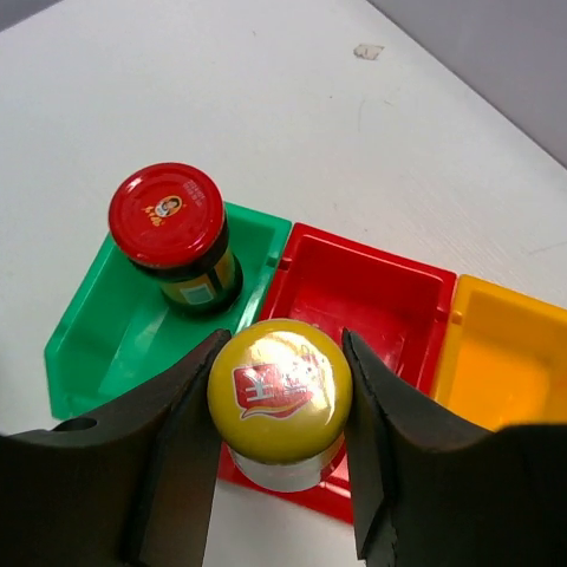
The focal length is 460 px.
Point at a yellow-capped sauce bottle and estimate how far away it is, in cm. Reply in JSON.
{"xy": [280, 386], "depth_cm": 10.2}
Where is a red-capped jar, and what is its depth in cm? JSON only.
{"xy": [168, 219], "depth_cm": 26.1}
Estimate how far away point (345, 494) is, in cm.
30.1
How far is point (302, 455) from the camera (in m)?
0.100
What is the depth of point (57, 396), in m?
0.310
